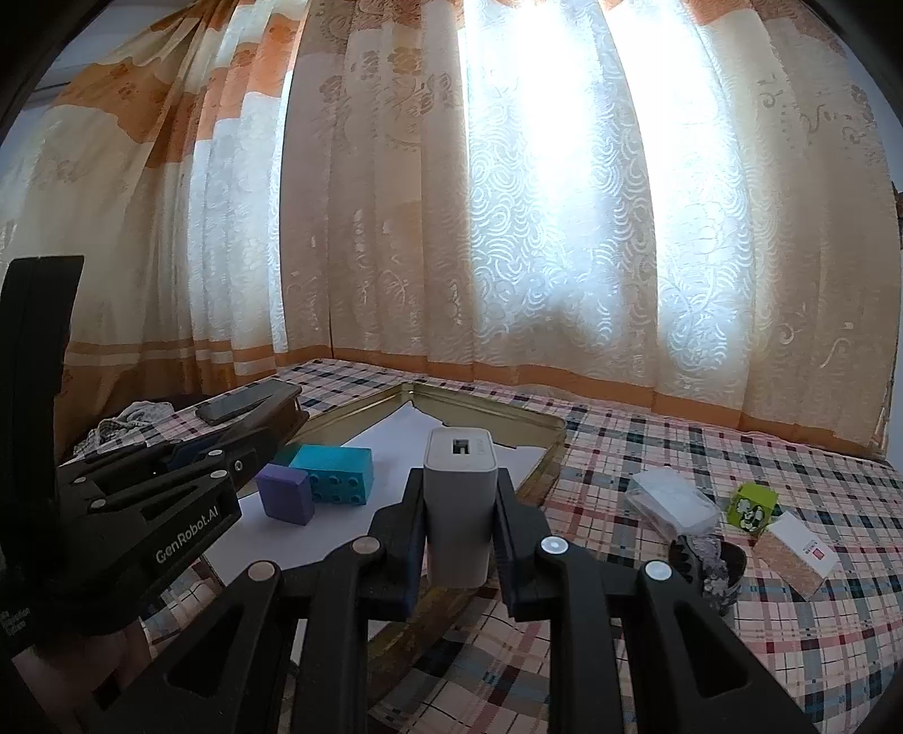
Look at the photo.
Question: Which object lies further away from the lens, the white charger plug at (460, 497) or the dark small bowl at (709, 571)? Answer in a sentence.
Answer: Of the white charger plug at (460, 497) and the dark small bowl at (709, 571), the camera is farther from the dark small bowl.

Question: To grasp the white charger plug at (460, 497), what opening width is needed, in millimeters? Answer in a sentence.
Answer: Side to side, the width of the white charger plug at (460, 497) is about 20 millimeters.

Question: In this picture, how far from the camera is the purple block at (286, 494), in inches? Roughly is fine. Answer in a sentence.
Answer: The z-distance from the camera to the purple block at (286, 494) is 9 inches.

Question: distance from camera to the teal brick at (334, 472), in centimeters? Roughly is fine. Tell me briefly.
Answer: The depth of the teal brick at (334, 472) is 25 centimeters.

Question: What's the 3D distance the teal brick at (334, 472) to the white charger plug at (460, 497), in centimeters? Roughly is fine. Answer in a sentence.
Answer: The estimated distance from the white charger plug at (460, 497) to the teal brick at (334, 472) is 18 centimeters.

